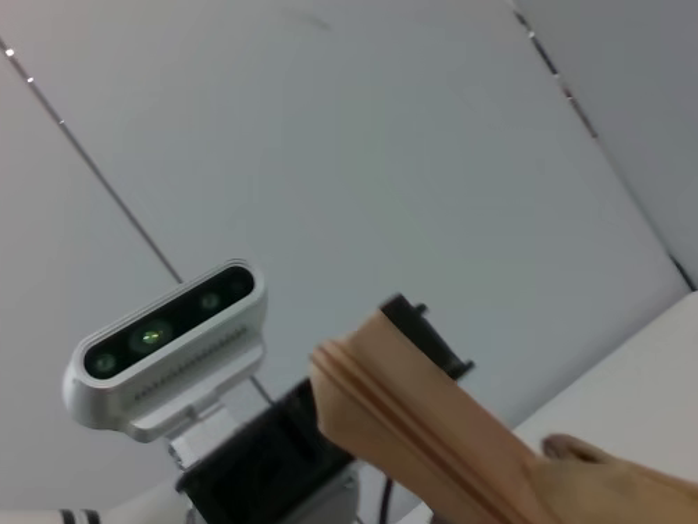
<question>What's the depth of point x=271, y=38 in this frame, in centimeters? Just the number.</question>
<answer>78.5</answer>
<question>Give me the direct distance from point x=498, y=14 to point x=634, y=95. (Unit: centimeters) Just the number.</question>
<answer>15.6</answer>
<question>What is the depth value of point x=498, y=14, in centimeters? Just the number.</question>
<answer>82.8</answer>
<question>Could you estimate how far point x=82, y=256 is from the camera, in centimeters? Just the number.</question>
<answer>76.3</answer>
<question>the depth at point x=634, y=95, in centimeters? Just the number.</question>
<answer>77.8</answer>
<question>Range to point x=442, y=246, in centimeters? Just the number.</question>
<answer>83.4</answer>
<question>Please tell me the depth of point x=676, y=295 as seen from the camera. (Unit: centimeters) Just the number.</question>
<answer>88.1</answer>
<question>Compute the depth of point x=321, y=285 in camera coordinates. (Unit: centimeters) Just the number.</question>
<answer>81.0</answer>
